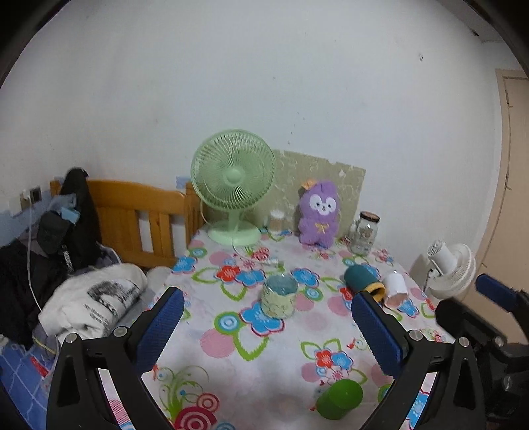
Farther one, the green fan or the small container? small container
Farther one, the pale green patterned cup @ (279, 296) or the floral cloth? pale green patterned cup
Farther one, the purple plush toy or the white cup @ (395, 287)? purple plush toy
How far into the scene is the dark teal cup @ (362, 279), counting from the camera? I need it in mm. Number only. 423
